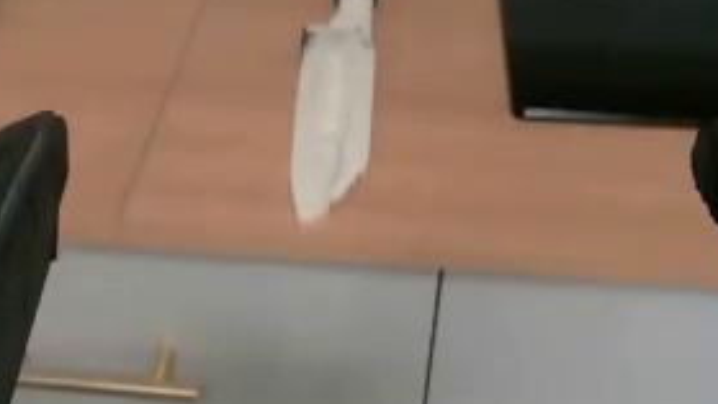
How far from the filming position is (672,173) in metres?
0.413

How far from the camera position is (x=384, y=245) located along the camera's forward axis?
38.0 centimetres

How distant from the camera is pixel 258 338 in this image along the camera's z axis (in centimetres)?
45.2

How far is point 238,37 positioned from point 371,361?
204 mm

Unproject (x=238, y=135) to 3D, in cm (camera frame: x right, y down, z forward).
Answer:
(-6.3, -3.4, 42.7)

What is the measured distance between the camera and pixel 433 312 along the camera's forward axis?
1.372 ft

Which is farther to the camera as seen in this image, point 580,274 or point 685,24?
point 685,24

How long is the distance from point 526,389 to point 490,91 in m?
0.166

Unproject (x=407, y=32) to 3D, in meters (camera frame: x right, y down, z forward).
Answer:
(0.029, -0.102, 0.498)

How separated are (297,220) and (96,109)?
0.138 m

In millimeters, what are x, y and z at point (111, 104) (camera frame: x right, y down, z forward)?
(-134, -53, 445)

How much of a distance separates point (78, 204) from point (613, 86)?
288 mm

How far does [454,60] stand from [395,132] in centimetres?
7.5

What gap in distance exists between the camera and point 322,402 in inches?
19.76

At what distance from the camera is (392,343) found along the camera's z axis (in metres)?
0.445

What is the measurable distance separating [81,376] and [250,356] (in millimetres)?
103

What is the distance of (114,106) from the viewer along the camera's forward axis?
17.44 inches

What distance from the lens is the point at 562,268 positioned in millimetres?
377

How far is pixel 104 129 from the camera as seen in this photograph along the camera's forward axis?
1.406 ft
